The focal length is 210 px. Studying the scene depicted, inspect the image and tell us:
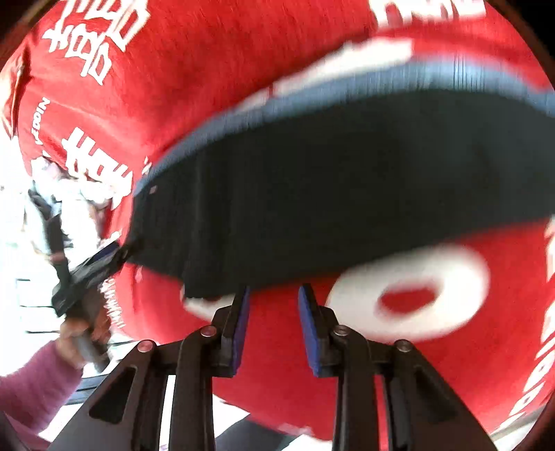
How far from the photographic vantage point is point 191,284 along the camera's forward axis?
211 mm

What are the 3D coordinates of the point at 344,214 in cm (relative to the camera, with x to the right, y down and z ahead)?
(5.0, -1.4, 14.4)

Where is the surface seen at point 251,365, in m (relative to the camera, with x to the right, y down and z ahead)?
(-0.019, 0.114, 0.162)

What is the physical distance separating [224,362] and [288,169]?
0.488ft

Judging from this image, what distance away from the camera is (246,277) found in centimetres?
17.5

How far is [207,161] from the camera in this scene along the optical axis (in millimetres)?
228

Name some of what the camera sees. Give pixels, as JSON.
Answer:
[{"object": "pink sleeve", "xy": [31, 382]}, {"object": "pants", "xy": [347, 187]}, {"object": "white ring", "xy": [409, 295]}, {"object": "red blanket", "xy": [208, 87]}]

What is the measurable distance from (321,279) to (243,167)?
12.6cm

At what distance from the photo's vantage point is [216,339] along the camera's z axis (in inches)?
2.95

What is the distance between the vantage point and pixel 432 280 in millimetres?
106

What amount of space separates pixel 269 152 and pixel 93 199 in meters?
0.687

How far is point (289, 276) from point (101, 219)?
0.740 meters

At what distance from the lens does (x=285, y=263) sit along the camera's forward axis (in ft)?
0.526

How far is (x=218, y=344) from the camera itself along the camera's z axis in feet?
0.246

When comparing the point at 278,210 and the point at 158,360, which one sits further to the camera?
the point at 278,210

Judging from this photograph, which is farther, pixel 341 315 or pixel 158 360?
pixel 341 315

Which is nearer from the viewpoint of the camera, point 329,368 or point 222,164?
point 329,368

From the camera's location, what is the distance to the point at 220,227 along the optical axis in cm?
20.0
